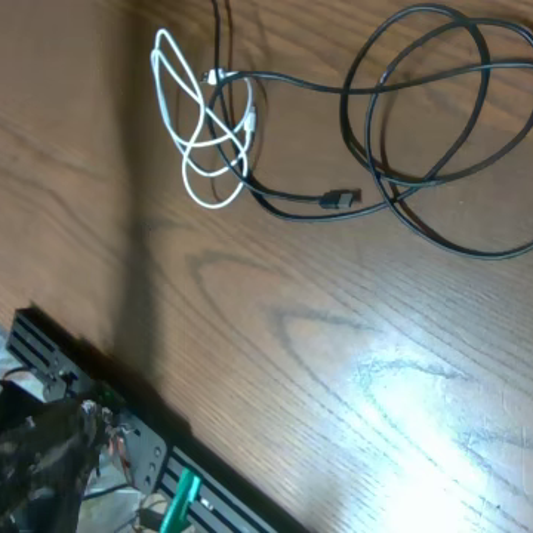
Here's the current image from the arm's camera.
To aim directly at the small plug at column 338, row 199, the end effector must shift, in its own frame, down.
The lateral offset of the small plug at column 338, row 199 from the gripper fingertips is 0.4 inches right.
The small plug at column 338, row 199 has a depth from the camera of 16.2 inches.
